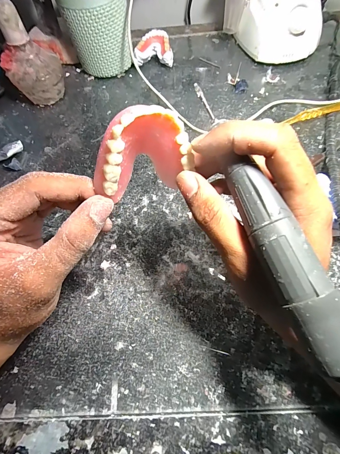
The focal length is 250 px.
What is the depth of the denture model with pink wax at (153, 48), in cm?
40.7
